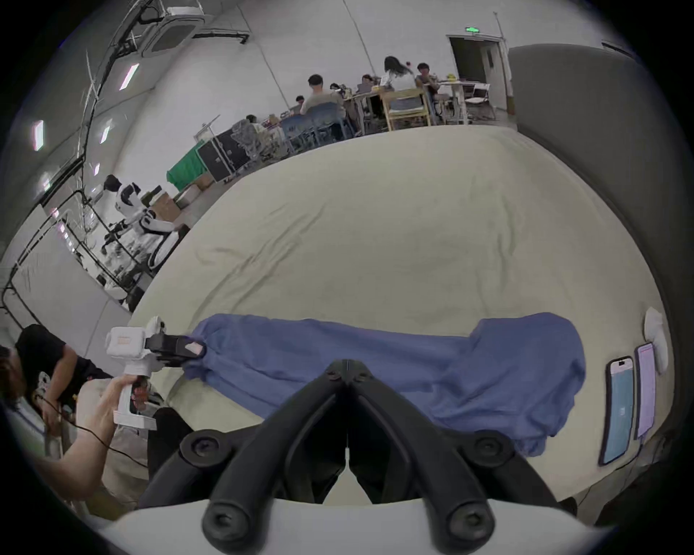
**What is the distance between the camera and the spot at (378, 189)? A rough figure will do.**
About 0.55 m

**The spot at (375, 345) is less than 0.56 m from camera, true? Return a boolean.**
True

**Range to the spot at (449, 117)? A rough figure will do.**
About 2.65 m

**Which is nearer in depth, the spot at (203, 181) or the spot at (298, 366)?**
The spot at (298, 366)

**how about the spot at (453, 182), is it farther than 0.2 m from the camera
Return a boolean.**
True

